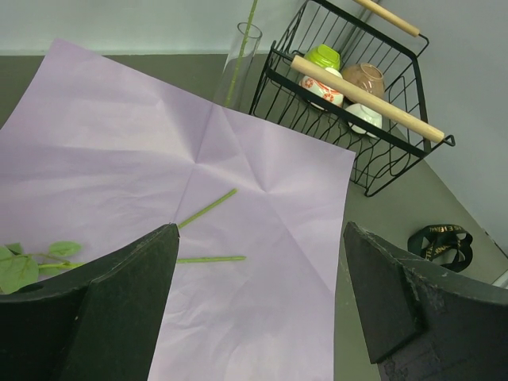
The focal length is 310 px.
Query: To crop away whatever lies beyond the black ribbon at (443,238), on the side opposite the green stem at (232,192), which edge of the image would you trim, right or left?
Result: right
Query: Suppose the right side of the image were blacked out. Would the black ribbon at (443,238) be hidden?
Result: yes
